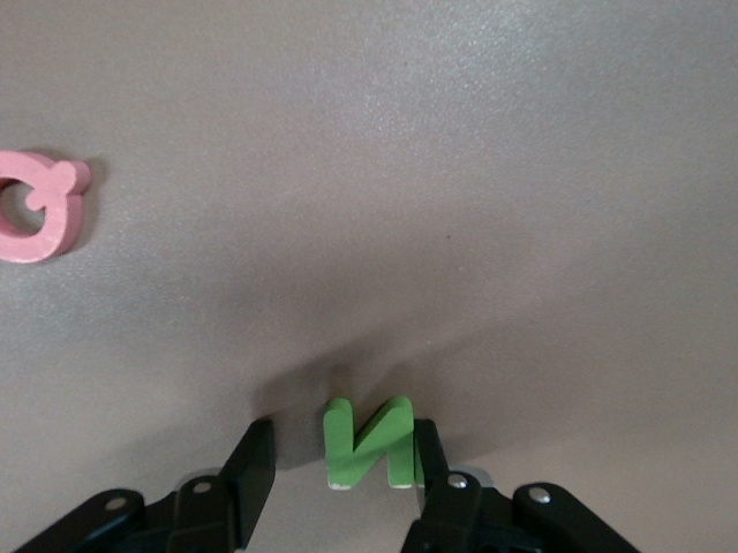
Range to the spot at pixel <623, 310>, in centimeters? Roughly 14.3 cm from the viewpoint.
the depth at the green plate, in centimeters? The camera can't see the green plate from here.
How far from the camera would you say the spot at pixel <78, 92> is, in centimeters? Around 12.8 cm.
